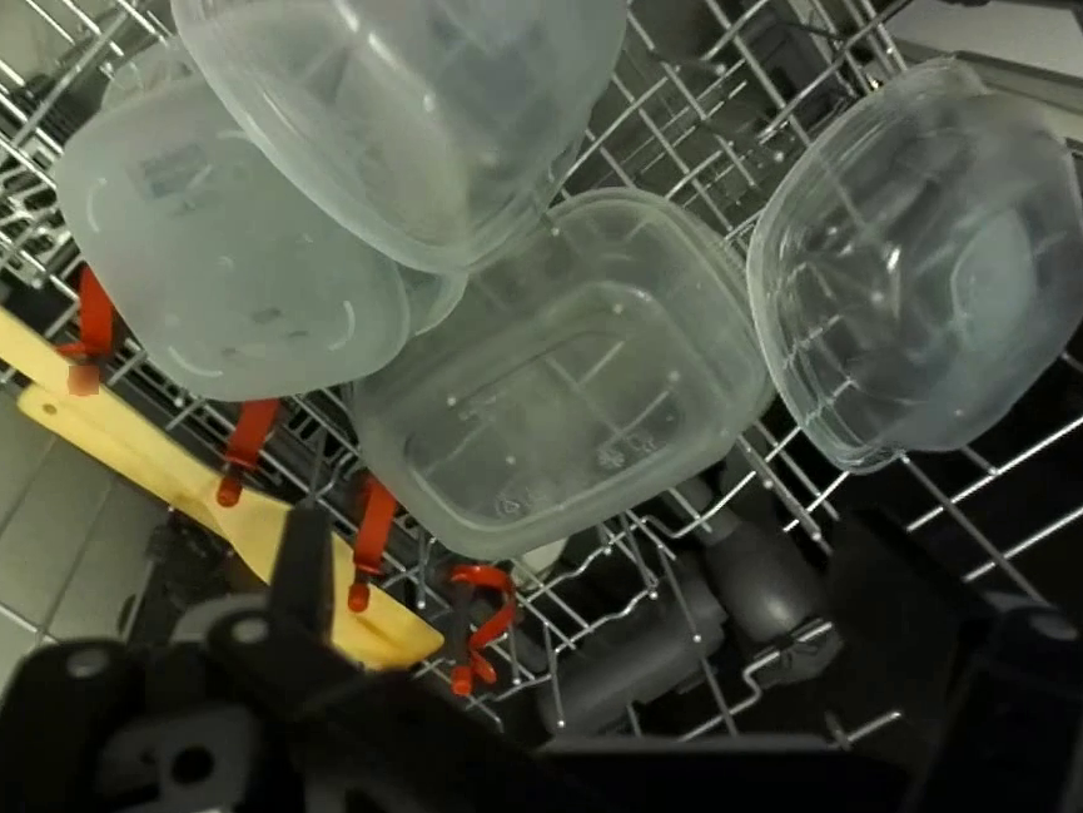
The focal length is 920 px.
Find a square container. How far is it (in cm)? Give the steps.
Position in the image: (575, 395)
Edge pixels: (421, 523), (734, 249)
Size in pixels = √((734 - 421)² + (523 - 249)²) = 416 px
Physical size ≈ 20.2 cm
Distance = focal length · physical size / size in pixels = 920 · 20.2 / 416 = 44.7 cm
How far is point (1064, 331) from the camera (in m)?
0.430
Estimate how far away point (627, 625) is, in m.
0.593
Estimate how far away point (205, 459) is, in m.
0.536
